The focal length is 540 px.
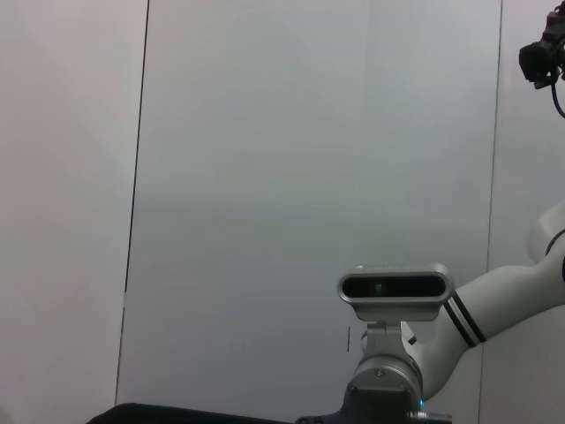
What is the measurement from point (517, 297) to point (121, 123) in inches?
24.96

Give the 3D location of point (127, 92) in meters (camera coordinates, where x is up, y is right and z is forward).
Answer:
(0.202, -0.246, 0.895)

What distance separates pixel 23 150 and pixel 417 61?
0.640 meters

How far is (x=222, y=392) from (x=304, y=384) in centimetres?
13.4

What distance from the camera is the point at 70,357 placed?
0.755 m

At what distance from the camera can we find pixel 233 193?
0.916 m

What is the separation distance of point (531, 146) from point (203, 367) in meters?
0.668

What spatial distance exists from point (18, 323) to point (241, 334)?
1.169ft

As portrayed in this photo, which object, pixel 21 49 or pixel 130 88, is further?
pixel 130 88

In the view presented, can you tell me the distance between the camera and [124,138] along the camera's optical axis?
0.886 meters

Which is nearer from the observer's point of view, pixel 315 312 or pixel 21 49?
pixel 21 49

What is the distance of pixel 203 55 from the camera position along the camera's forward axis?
941 mm

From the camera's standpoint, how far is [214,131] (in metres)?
0.927

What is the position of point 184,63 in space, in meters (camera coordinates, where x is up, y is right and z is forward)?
(0.264, -0.161, 0.942)

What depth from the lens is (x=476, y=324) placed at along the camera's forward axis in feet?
2.036

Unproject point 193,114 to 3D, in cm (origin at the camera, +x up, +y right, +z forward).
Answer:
(17.3, -14.3, 93.1)

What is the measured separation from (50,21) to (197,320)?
495 mm

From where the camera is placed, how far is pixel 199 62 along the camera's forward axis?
0.940 m

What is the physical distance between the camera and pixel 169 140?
36.51 inches

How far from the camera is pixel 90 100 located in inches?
31.09

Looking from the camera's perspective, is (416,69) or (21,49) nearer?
(21,49)
